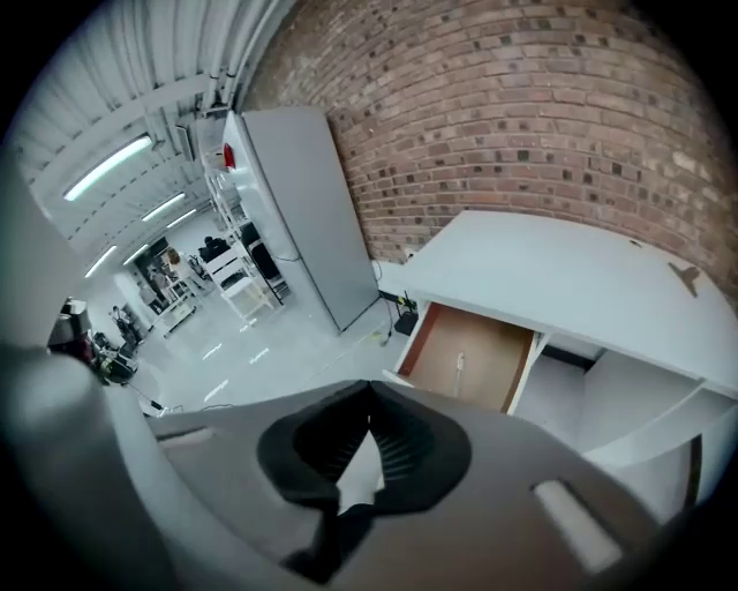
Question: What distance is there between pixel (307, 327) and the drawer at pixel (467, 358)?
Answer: Around 141.3 cm

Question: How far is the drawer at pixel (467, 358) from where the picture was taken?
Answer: Around 44.1 cm

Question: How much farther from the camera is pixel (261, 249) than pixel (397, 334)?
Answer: Around 55.3 cm

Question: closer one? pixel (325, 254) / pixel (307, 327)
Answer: Pixel (325, 254)

